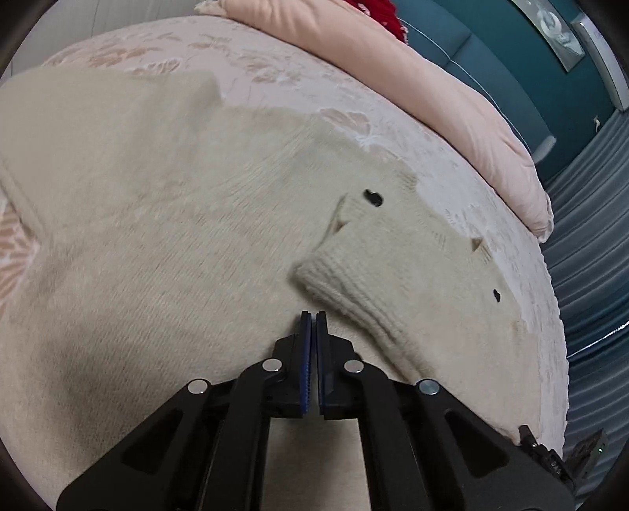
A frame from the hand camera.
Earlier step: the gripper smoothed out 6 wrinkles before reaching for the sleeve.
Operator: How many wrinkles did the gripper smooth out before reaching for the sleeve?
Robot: 6 wrinkles
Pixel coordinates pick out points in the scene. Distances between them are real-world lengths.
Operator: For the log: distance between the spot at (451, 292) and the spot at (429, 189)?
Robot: 18.2 cm
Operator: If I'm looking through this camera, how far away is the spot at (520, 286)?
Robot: 38.5 cm
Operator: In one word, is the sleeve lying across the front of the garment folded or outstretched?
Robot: Folded
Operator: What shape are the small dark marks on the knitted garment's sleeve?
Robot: They look like small hearts.
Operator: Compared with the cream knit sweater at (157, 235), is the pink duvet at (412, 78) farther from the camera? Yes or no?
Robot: yes
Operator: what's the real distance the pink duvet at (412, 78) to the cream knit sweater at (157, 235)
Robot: 67.0 cm
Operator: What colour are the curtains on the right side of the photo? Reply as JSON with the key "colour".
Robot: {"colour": "blue-grey"}
